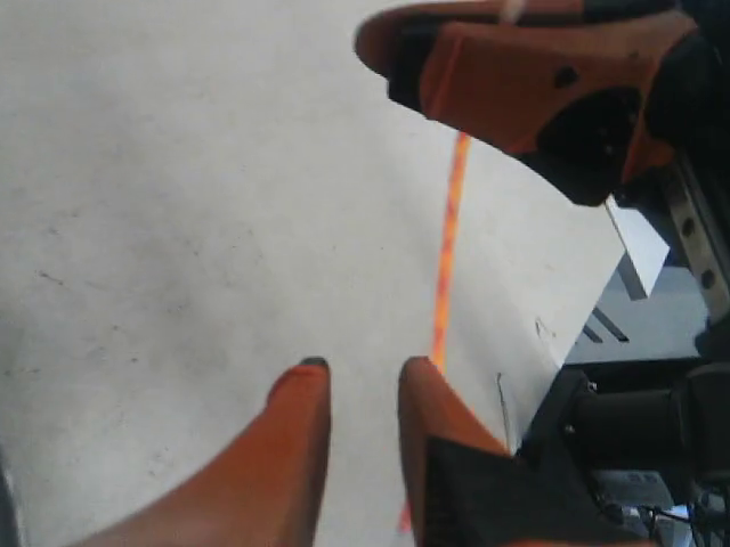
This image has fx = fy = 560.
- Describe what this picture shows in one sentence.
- Orange and black robot grippers are above a pale, scuffed surface, with a thin orange strip between them and dark equipment off to the side.
- Please determine whether point (534, 279) is closer to the camera than point (110, 117). Answer in JSON.
- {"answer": false}
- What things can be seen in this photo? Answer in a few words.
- Orange and black grippers, a thin orange strip, a pale surface, dark equipment
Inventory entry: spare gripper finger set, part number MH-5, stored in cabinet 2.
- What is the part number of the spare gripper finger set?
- The part number is MH-5.
- Please report how much more distance separates the camera from the point seen at (449, 233) than from point (23, 459). [mm] A rough figure will do. Answer in JSON.
- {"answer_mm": 234}
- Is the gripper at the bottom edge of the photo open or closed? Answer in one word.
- Open
